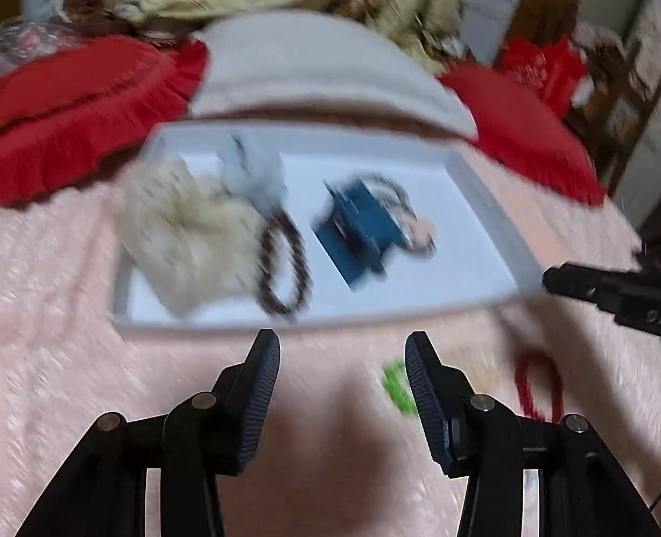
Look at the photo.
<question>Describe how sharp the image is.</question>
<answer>The image is noticeably blurry, with soft edges on most objects.</answer>
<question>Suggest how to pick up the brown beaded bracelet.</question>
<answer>Pinch the beads gently, without stretching it.</answer>
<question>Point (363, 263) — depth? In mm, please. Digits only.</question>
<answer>231</answer>
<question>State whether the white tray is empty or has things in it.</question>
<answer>It has things in it.</answer>
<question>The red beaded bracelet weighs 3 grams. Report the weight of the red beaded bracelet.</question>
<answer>3 grams</answer>
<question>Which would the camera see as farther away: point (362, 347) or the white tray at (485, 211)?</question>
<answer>white tray at (485, 211)</answer>
